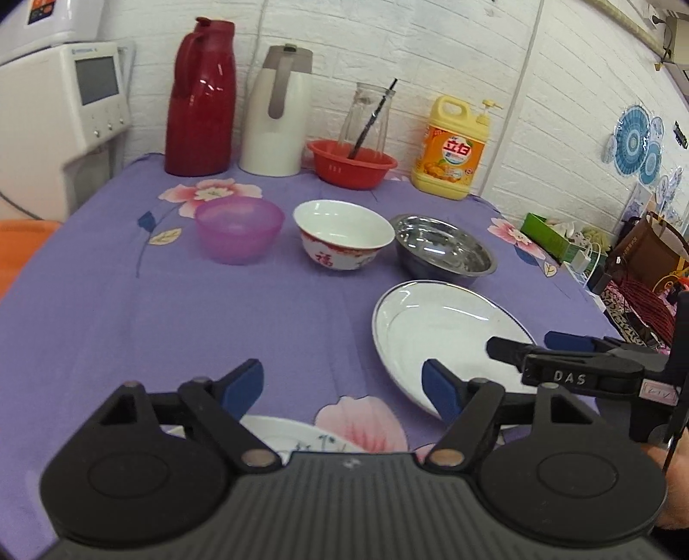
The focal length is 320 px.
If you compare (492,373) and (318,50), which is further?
(318,50)

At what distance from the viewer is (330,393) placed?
230 millimetres

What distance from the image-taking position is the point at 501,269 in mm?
476

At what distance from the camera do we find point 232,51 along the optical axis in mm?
440

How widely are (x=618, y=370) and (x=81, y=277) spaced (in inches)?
17.93

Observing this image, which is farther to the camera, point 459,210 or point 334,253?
point 459,210

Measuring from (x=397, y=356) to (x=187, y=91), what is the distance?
21.20 inches

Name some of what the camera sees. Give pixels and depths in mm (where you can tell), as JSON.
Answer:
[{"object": "steel bowl", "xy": [443, 247], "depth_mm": 425}, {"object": "red thermos", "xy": [200, 99], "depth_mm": 446}, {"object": "yellow detergent bottle", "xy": [452, 148], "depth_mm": 650}, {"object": "red basket", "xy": [351, 165], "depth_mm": 555}, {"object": "white thermos", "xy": [277, 112], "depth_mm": 474}, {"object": "purple plastic bowl", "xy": [239, 228]}]

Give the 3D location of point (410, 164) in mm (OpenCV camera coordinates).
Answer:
(140, -314, 776)

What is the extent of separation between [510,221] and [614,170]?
57.4cm

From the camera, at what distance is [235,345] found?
0.796 ft

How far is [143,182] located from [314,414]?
1.618 feet

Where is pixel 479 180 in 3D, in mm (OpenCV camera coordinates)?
(353, -303, 838)

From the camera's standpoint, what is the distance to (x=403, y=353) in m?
0.271

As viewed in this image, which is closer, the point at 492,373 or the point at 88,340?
the point at 88,340

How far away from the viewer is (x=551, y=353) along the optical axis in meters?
0.181

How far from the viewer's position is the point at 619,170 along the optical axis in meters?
0.904

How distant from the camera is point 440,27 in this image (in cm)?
55.7
